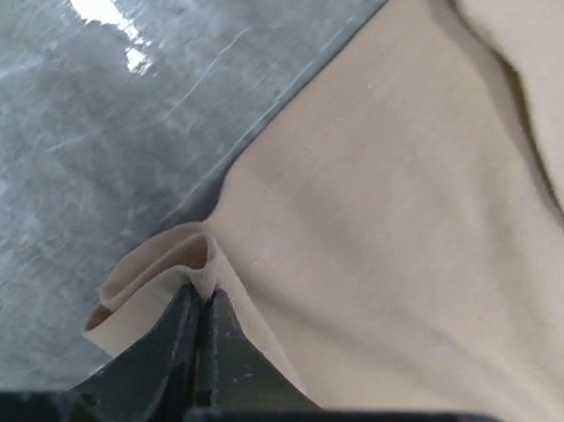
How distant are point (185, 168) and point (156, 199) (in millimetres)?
13

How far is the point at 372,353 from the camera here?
0.219m

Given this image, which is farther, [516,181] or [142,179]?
[516,181]

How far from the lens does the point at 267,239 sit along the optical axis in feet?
0.629

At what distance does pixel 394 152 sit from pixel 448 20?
0.154 feet

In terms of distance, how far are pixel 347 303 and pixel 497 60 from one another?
0.099 meters

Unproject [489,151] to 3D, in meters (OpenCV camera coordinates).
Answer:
(0.076, -0.022, 0.214)

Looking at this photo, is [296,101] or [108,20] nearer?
[108,20]

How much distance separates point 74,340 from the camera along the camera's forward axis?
17.7cm

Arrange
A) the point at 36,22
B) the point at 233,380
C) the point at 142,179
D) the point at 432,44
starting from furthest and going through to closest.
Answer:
the point at 432,44, the point at 142,179, the point at 36,22, the point at 233,380

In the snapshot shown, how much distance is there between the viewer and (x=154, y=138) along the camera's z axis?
0.170 m

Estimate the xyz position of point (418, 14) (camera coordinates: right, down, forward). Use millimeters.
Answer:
(44, -65, 191)

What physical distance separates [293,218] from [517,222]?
0.310 ft

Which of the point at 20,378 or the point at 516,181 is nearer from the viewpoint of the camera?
the point at 20,378

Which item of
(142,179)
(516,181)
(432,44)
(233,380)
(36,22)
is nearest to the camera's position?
(233,380)

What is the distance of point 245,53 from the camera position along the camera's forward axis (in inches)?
6.85

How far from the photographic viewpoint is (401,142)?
20.0cm

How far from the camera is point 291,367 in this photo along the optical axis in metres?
0.205

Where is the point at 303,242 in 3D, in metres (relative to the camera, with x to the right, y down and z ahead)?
(0.007, 0.011, 0.197)

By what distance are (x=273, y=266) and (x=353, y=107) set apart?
0.060m

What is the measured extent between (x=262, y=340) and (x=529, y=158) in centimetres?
12.3

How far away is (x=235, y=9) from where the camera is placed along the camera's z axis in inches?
6.68

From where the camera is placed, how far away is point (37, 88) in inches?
6.12
